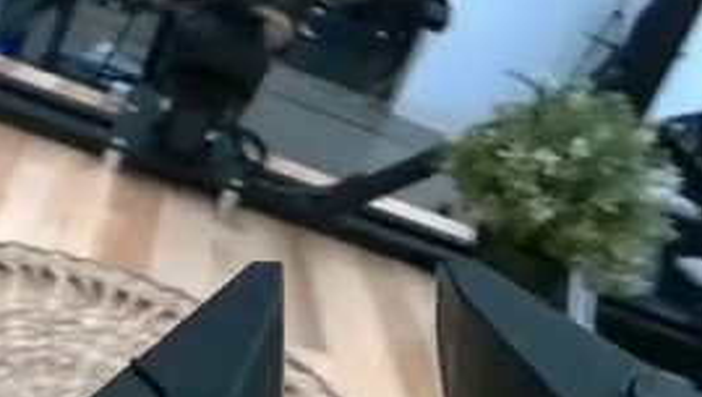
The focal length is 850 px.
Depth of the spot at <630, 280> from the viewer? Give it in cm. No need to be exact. 68 cm
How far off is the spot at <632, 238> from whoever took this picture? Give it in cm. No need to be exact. 68 cm
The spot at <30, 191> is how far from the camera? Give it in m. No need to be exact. 0.61 m
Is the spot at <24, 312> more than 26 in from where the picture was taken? no
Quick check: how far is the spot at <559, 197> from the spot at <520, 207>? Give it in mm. 31 mm
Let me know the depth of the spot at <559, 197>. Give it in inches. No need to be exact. 26 in
